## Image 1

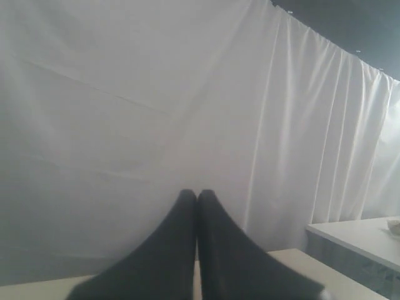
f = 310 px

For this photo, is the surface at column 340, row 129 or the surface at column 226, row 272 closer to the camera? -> Between the surface at column 340, row 129 and the surface at column 226, row 272, the one closer to the camera is the surface at column 226, row 272.
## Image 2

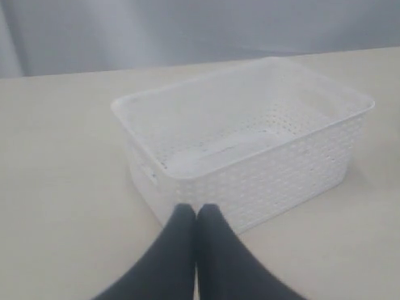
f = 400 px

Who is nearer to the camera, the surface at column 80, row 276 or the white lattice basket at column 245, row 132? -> In the depth comparison of the surface at column 80, row 276 and the white lattice basket at column 245, row 132, the closer one is the surface at column 80, row 276.
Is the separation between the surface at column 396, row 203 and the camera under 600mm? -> Yes.
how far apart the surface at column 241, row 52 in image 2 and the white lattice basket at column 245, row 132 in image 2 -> The direct distance between the surface at column 241, row 52 in image 2 and the white lattice basket at column 245, row 132 in image 2 works out to 379mm.
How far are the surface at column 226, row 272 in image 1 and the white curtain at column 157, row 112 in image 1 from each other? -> distance from the surface at column 226, row 272 in image 1 to the white curtain at column 157, row 112 in image 1 is roughly 863mm
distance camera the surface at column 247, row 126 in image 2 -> The range from the camera to the surface at column 247, row 126 in image 2 is 521mm.
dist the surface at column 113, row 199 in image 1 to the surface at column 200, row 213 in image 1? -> The distance of the surface at column 113, row 199 in image 1 from the surface at column 200, row 213 in image 1 is about 826mm.
